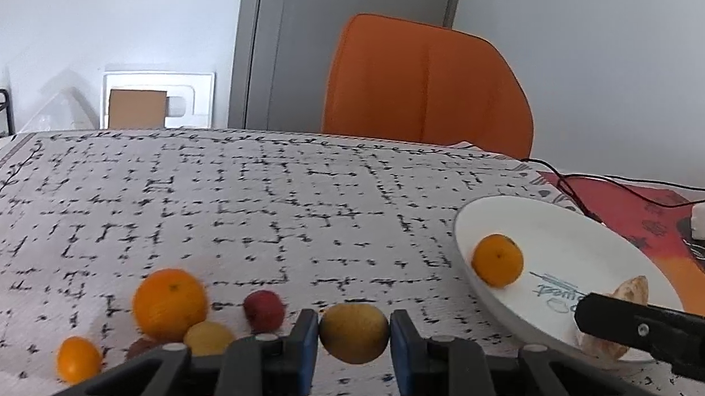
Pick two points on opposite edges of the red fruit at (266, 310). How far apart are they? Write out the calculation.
Physical size ≈ 2.4 cm
Edge pixels: (245, 316), (285, 306)
Size in pixels = sqrt((285 - 245)^2 + (316 - 306)^2) = 41 px
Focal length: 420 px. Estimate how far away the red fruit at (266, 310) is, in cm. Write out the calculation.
Distance from the camera = focal length * physical size / size in pixels = 420 * 2.4 / 41 = 24.6 cm
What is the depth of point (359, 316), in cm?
13.5
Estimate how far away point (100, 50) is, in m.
1.347
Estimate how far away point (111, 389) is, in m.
0.073
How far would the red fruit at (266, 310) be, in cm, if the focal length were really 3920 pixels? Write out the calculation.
Distance from the camera = focal length * physical size / size in pixels = 3920 * 2.4 / 41 = 229.5 cm
